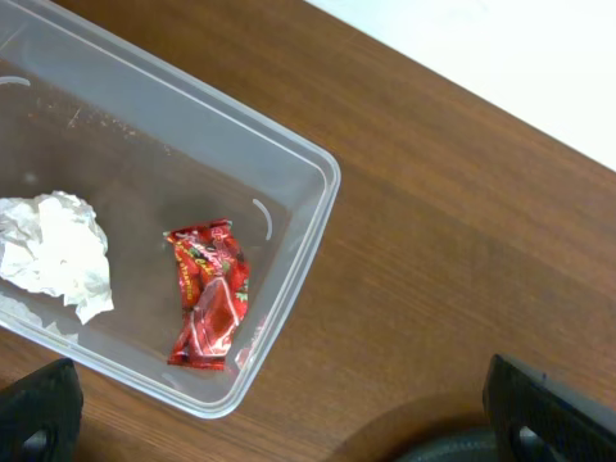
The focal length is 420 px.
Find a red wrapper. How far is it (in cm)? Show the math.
Position in the image: (212, 265)
Edge pixels: (207, 224), (210, 369)
Size in the image = √((210 - 207)² + (369 - 224)²) = 145 px
Actual size ≈ 10.9 cm
Distance = focal length · actual size / size in the image = 420 · 10.9 / 145 = 31.6 cm
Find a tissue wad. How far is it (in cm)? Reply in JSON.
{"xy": [51, 261], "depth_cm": 29.4}
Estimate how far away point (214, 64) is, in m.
0.402
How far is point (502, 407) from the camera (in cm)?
8.8
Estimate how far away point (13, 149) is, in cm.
34.0
